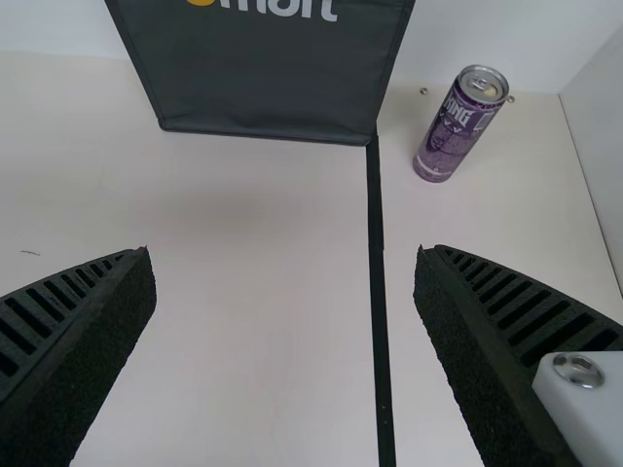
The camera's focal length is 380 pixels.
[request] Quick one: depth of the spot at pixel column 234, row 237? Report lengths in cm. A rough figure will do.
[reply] 47 centimetres from the camera.
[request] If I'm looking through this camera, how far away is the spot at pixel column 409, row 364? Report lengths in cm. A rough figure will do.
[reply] It's roughly 42 centimetres from the lens.
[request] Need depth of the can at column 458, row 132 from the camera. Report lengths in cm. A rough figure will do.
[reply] I'd estimate 43 centimetres.
